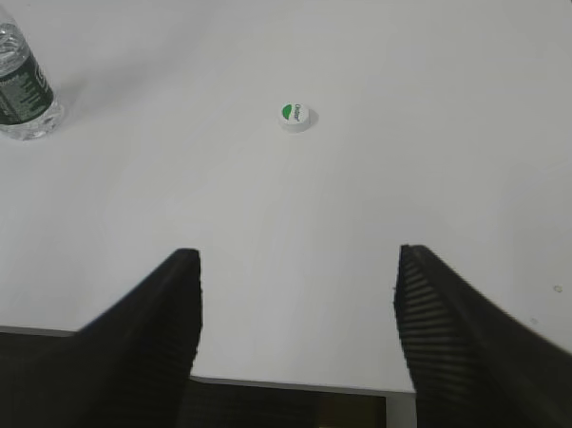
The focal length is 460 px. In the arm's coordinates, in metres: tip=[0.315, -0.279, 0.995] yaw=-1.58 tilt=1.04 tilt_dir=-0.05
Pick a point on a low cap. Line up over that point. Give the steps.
Low cap: pixel (295, 118)
Where the gripper would land: (272, 423)
Offset right in the image: about 0.017 m
Offset up in the image: about 0.263 m
Image right, in the arm's axes = (cos(yaw), sin(yaw)) = (cos(-1.58), sin(-1.58)) = (-0.009, -1.000)
Image up, in the arm's axes = (-sin(yaw), cos(yaw)) = (1.000, -0.009)
Move = offset right * image right + offset up * image up = 0.017 * (-0.009, -1.000) + 0.263 * (1.000, -0.009) = (0.263, -0.019) m
New position = tip + move = (0.315, -0.279) + (0.263, -0.019) = (0.578, -0.298) m
Length of the move = sqrt(0.263^2 + (-0.019)^2) = 0.264 m
Lined up before moving (within 0.02 m)? 0.264 >= 0.02, so no
